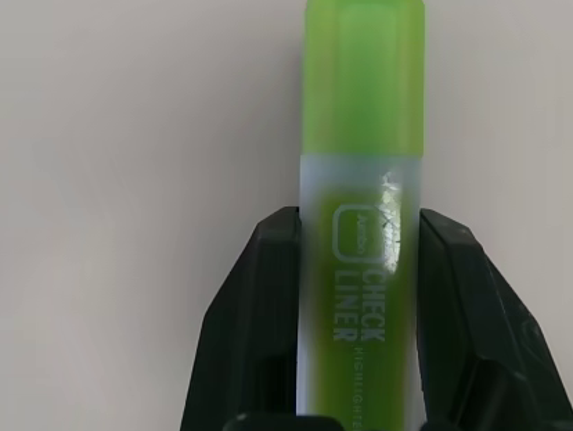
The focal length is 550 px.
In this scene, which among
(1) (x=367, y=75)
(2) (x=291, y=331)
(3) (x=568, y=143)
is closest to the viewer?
(2) (x=291, y=331)

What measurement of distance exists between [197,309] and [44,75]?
8.1 centimetres

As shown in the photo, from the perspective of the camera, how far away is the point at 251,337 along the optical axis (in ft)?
0.265

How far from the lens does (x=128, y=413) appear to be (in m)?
0.149

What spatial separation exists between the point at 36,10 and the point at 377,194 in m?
0.122

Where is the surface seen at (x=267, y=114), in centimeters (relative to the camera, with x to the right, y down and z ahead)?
(-0.5, -2.8, 15.1)

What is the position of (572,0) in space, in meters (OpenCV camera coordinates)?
(0.077, -0.058, 0.142)

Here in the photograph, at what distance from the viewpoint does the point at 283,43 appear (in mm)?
152

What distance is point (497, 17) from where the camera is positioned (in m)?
0.145

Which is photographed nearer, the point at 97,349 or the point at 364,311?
the point at 364,311

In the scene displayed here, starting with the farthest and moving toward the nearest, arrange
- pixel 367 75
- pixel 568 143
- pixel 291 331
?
pixel 568 143, pixel 367 75, pixel 291 331

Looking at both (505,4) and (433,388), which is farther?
(505,4)

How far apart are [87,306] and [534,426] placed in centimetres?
12.2

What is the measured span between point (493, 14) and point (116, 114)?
10.8cm

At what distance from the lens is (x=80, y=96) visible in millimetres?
159

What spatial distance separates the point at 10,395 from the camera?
0.502 feet

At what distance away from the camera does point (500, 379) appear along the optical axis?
0.251ft

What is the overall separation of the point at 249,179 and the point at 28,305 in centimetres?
7.1

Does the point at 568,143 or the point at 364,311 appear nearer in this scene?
the point at 364,311

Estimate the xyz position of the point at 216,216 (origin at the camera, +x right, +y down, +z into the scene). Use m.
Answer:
(-0.019, 0.000, 0.151)

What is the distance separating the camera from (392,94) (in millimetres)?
105

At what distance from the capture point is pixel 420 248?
11.0 centimetres
